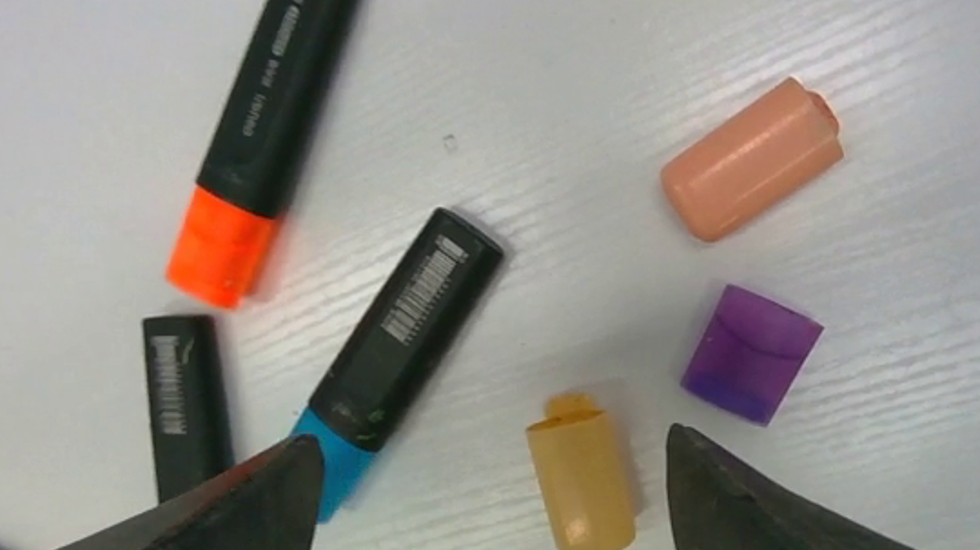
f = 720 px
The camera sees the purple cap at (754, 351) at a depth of 7.3 in.
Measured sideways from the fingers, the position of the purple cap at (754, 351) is 2.6 in right.
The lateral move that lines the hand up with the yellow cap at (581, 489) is 0.9 in right.
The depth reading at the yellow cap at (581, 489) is 7.9 in.
